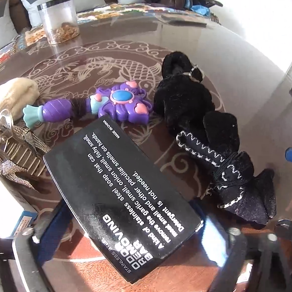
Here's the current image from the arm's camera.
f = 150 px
Operator: What's the depth to the black box at (x=123, y=196)? (in cm) No need to be exact.
Robot: around 8 cm
Operator: How far is the soft plush at (x=203, y=138) from the black box at (x=123, y=196)? (in cm) No need to be exact.
Robot: around 7 cm
Operator: What depth does the camera see the soft plush at (x=203, y=138) at? (in cm) No need to be exact.
Robot: around 11 cm
Operator: how far between the spot at pixel (x=219, y=142) and the spot at pixel (x=202, y=46)
(in cm) No need to be exact.
Robot: around 28 cm
Operator: Camera distance of the spot at pixel (x=219, y=142)? (in cm) No need to be exact.
Robot: around 10 cm
Operator: Does the camera see the spot at pixel (x=202, y=46) at a greater distance than the spot at pixel (x=88, y=264)? (yes/no)
Robot: yes
Operator: nearer the camera? the spot at pixel (x=120, y=254) or the spot at pixel (x=158, y=82)
Robot: the spot at pixel (x=120, y=254)
Operator: So how far away from us is the spot at pixel (x=245, y=83) in this picture? (in cm) No need to be exact.
Robot: around 22 cm
